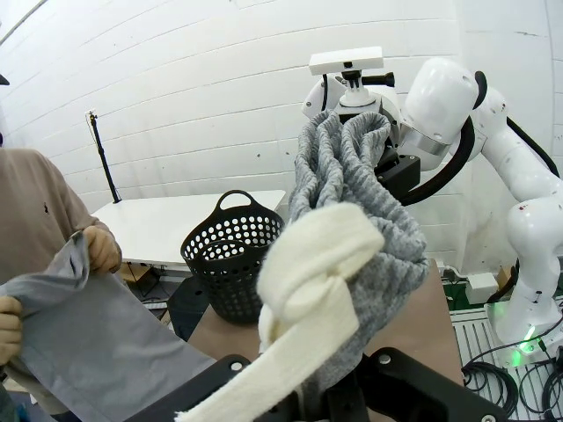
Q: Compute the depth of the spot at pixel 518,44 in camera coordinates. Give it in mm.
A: Close to 1117 millimeters.
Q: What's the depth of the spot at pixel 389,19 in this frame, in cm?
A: 126.1 centimeters.
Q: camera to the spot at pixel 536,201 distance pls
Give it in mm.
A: The camera is 448 millimeters from the spot at pixel 536,201.
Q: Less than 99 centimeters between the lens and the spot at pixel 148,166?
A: no
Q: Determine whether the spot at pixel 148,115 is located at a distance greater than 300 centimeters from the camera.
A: no
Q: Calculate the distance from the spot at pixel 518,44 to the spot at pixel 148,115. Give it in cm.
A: Looks like 216.3 centimeters.
